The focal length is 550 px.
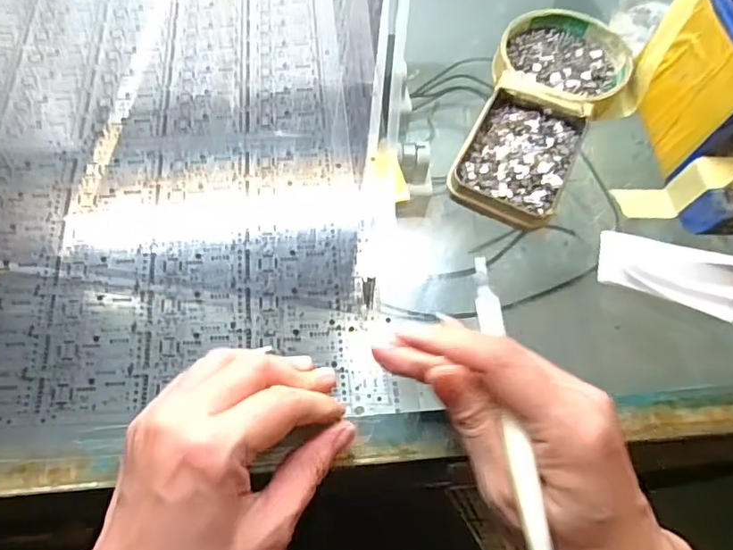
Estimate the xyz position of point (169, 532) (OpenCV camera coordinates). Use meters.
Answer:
(-0.074, 0.095, 0.200)

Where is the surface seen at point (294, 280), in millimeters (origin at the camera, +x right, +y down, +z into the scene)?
(-41, 3, 298)

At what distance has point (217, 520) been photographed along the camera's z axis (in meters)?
0.206

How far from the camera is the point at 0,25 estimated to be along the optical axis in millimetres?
359

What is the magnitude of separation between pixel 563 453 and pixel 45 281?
0.853ft

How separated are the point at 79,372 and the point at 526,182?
0.270 metres

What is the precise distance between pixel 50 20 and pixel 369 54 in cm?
23.2

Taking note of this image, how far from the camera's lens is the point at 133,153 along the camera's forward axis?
0.319 metres

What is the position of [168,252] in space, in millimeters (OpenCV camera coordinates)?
(-111, -13, 294)

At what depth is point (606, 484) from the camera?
8.92 inches

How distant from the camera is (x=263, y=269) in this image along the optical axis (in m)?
0.298

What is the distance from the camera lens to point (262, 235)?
0.998 ft

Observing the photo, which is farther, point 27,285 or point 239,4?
point 239,4

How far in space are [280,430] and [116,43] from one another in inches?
11.72

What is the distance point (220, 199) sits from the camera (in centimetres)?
31.0

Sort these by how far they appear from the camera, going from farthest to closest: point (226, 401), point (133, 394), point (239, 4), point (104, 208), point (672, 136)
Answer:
1. point (239, 4)
2. point (672, 136)
3. point (104, 208)
4. point (133, 394)
5. point (226, 401)

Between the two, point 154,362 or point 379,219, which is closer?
point 154,362

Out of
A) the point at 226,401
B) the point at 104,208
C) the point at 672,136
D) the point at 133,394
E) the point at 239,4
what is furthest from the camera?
the point at 239,4

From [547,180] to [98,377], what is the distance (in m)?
0.275

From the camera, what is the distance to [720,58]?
0.318 meters

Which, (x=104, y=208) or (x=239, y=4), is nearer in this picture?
(x=104, y=208)

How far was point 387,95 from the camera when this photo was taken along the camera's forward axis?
0.362 m

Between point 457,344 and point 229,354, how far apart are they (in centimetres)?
10.1
